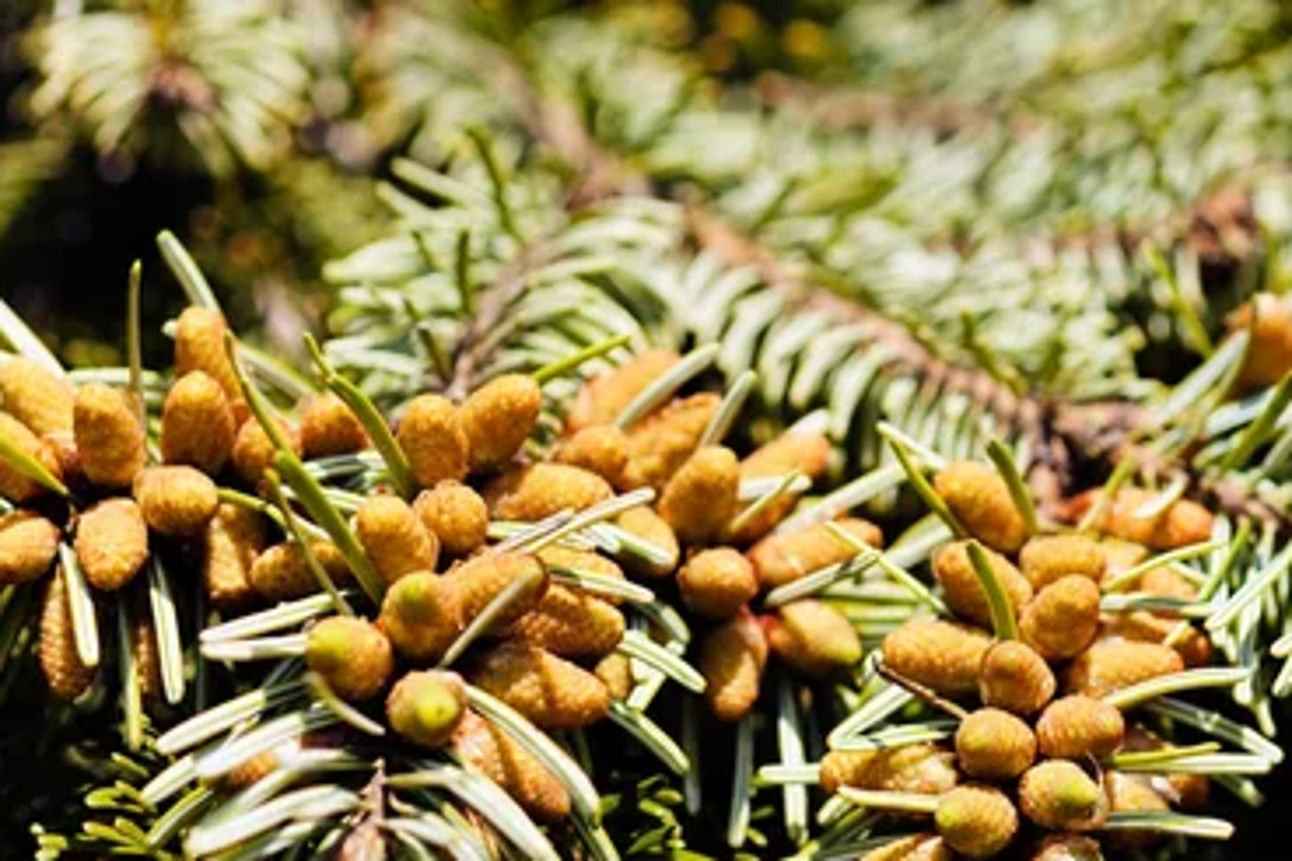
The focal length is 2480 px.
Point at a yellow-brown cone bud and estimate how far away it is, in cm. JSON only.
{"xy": [891, 771], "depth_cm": 26.7}
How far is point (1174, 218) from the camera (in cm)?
35.0
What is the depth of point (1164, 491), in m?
0.299
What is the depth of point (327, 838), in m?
0.240
